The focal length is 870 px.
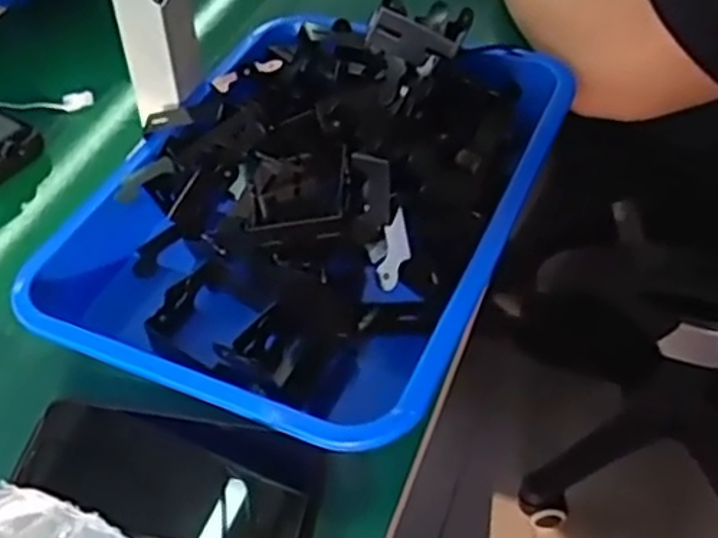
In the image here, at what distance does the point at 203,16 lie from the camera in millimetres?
1060

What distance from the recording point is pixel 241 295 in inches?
21.69

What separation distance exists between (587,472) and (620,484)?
0.156 feet

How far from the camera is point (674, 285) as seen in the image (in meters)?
0.786

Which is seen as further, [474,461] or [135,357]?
[474,461]

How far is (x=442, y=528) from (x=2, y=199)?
81.2cm

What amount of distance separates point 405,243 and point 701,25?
0.514 meters

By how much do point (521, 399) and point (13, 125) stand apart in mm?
872

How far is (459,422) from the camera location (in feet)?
4.269

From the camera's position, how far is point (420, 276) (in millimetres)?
537

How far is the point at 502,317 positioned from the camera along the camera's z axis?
974 millimetres

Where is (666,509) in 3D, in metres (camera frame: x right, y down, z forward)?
(0.420, 0.328, 1.251)

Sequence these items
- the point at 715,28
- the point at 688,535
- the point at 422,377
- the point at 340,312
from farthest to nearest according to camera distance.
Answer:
the point at 688,535 → the point at 715,28 → the point at 340,312 → the point at 422,377

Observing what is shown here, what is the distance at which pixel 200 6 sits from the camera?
1.056 m

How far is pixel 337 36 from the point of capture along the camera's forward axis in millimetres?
646

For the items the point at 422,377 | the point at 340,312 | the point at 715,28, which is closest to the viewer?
the point at 422,377

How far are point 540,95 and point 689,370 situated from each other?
1.174 feet

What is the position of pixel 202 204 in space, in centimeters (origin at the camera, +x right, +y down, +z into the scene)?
(-10.6, -4.3, 58.5)

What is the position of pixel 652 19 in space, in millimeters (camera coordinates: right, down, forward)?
(213, -182, 641)

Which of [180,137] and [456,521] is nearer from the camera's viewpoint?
[180,137]

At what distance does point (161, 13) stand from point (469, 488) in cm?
89.6

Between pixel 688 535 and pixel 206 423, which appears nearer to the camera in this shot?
pixel 206 423

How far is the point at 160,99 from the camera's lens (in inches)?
25.45
